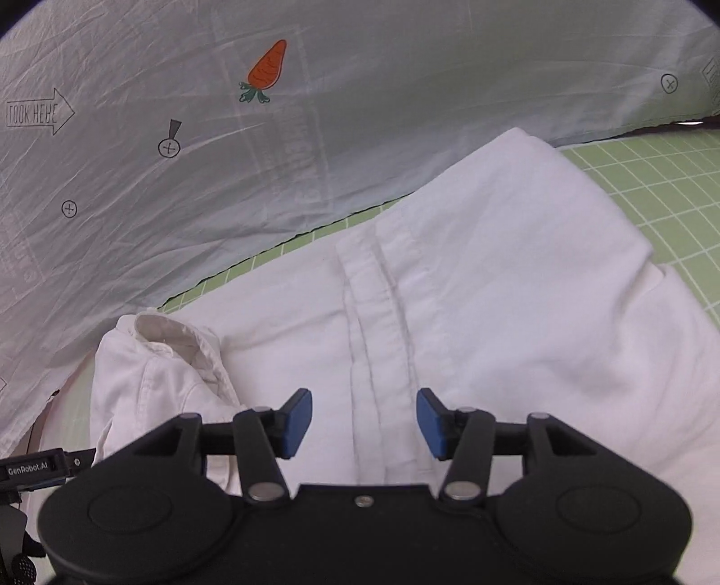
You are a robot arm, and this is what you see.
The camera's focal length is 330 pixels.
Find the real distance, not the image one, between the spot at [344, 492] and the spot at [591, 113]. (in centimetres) roughly 42.5 centimetres
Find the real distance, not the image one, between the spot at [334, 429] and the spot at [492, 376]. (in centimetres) roughly 9.6 centimetres
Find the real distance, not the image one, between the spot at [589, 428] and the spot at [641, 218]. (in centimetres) roughly 19.6 centimetres
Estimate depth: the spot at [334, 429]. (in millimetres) I'd say 189 millimetres.
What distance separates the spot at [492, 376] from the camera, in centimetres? The camera is 17.4 centimetres from the spot at [492, 376].
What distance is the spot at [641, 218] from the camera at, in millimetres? Close to 206 millimetres.
